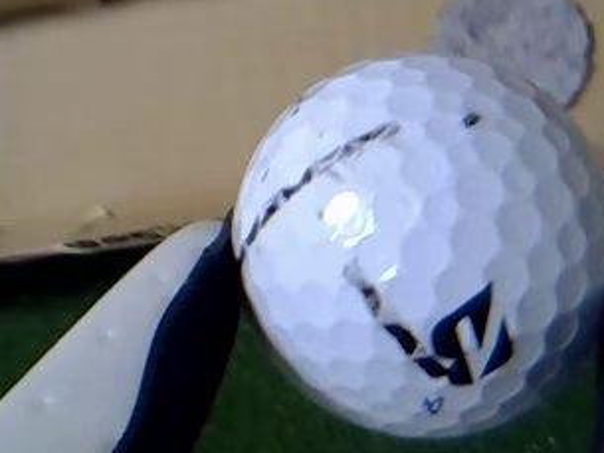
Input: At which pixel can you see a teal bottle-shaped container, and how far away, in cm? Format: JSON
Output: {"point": null, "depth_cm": null}
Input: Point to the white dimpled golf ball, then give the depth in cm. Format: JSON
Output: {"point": [430, 240], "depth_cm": 8.7}
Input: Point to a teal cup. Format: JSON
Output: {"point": null}
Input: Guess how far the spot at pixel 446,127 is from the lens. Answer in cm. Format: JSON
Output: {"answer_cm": 9.1}
